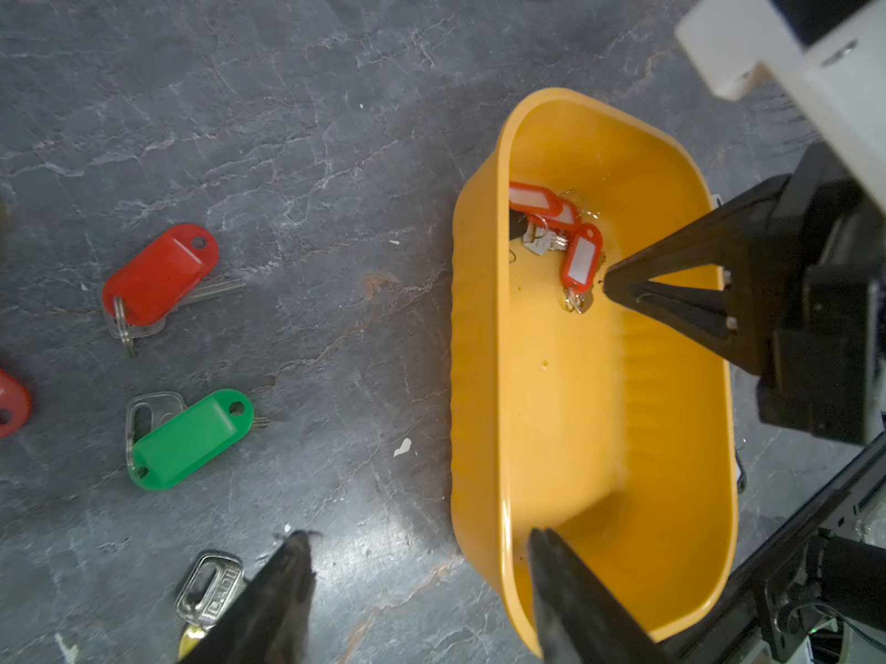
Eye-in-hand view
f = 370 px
Query: Verify: TCP axis passes within 4.8 centimeters of the red-tagged key at column 175, row 261.
Result: no
Query: Give me the depth of the red-tagged key at column 175, row 261. Round it.
Result: 16 centimeters
